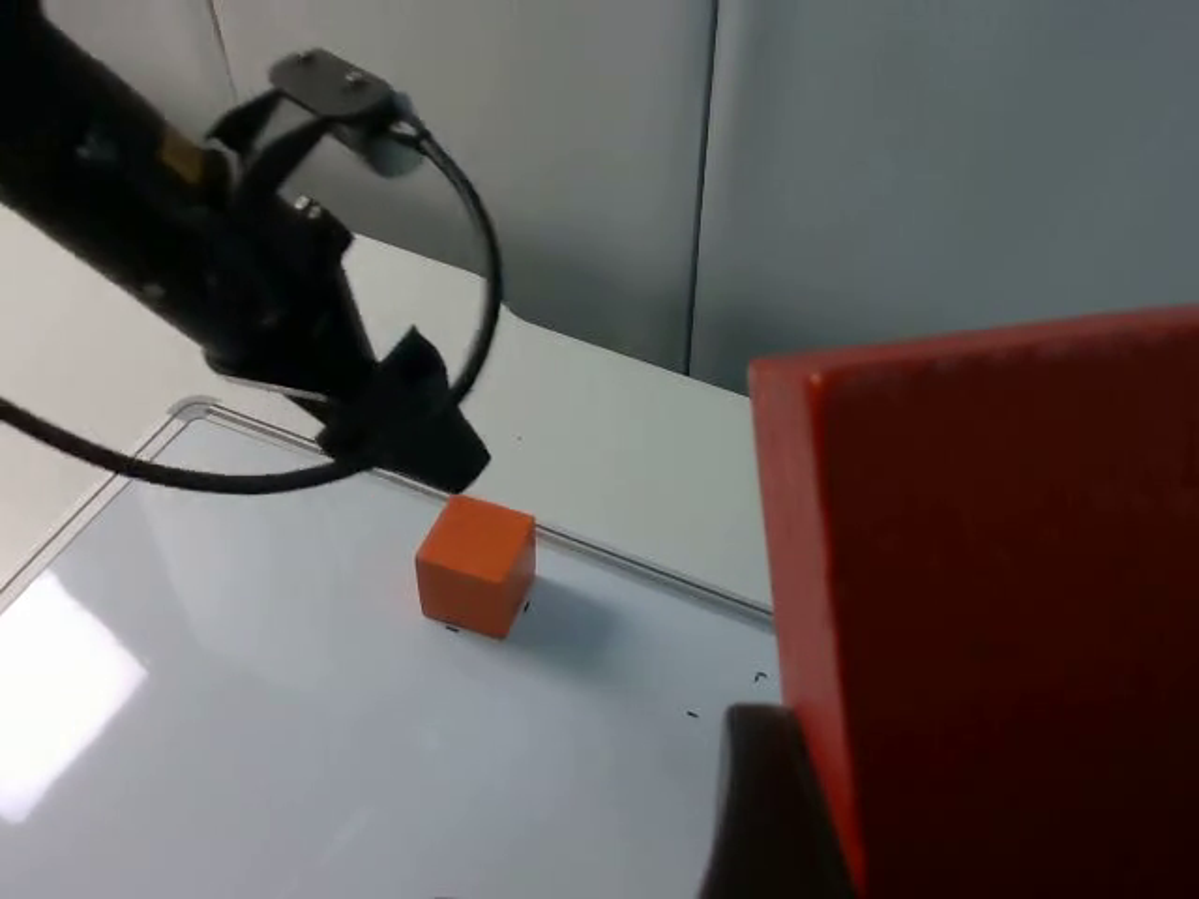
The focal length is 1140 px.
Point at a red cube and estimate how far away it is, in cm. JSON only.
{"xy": [993, 602], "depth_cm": 9.0}
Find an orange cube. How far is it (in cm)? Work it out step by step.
Position in the image: (476, 566)
Opposite edges: (456, 628), (494, 504)
Apparent size = sqrt((494 - 456)^2 + (628 - 504)^2) = 130 px
True size: about 7.1 cm
Distance from the camera = focal length * true size / apparent size = 1140 * 7.1 / 130 = 62.3 cm
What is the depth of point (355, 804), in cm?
55.2
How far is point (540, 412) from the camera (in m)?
0.741
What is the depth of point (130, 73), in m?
0.924
